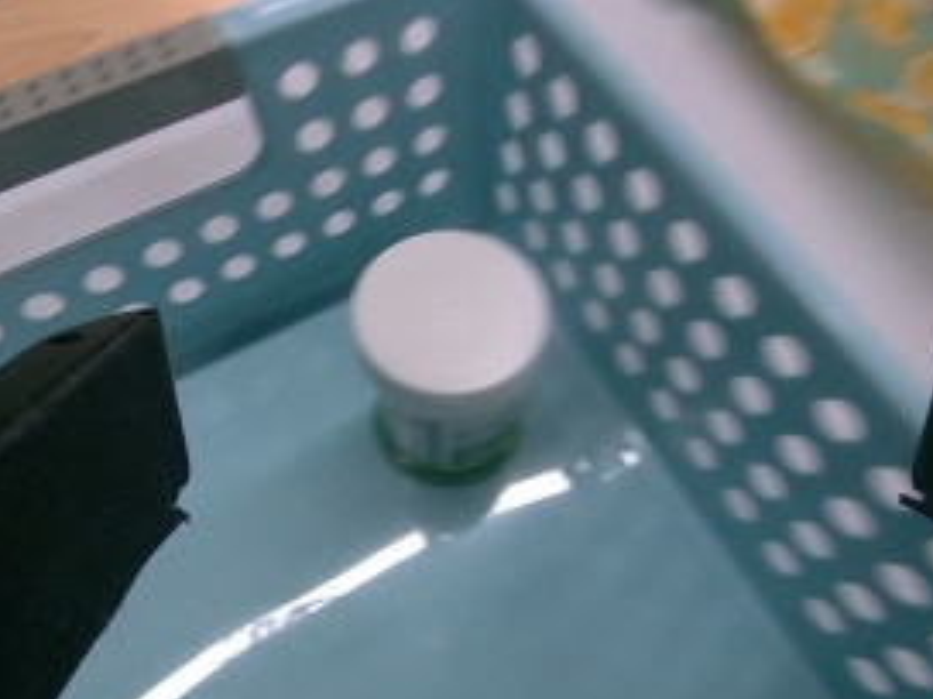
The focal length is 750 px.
[request] Width of the jar greater than 7.5 cm? Yes or no?
[reply] no
[request] What distance separates the jar from the camera, in centimetres? Tell me briefly.
[reply] Seen from the camera, the jar lies at a depth of 15.0 cm.
